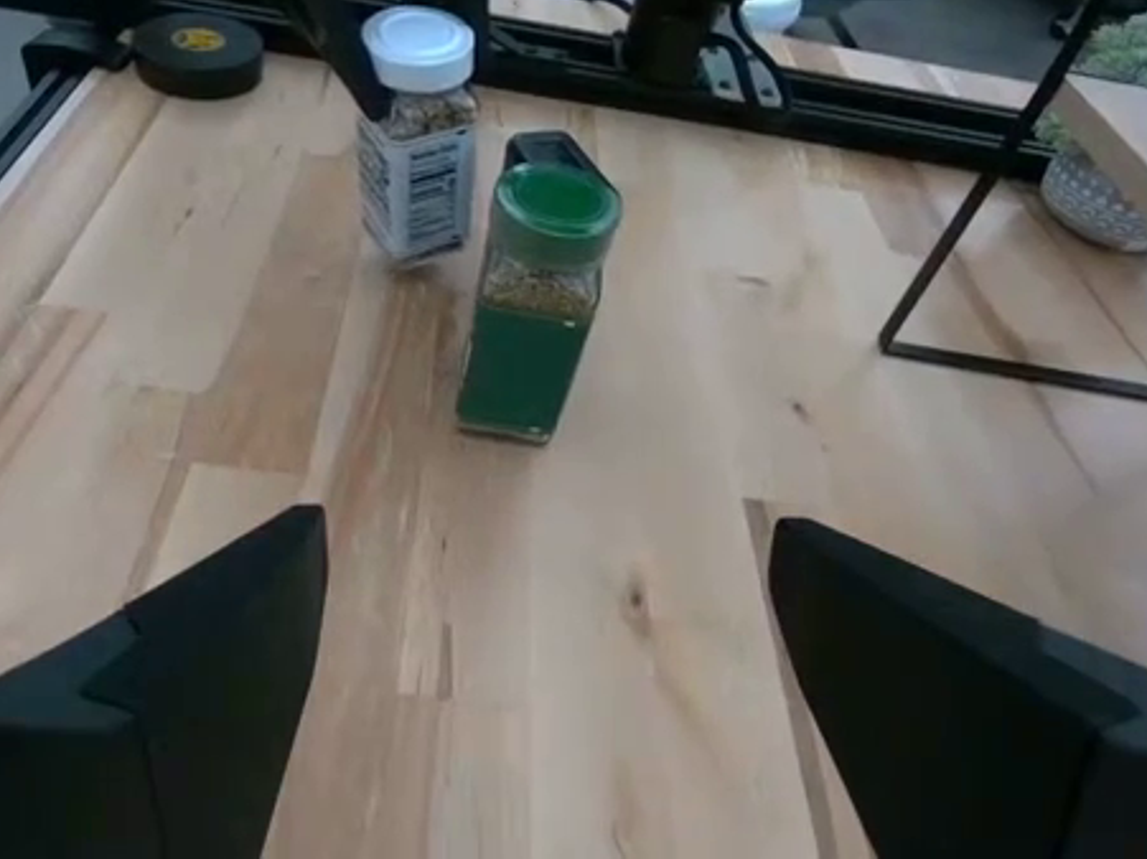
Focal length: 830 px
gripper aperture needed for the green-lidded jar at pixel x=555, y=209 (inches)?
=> 1.6 in
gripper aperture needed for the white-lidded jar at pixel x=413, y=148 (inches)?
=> 1.9 in
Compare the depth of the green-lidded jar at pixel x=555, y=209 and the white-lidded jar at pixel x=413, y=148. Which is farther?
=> The white-lidded jar
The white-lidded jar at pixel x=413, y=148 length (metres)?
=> 0.107 m
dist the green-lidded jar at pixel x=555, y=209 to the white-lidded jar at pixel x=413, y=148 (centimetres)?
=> 9.4 cm
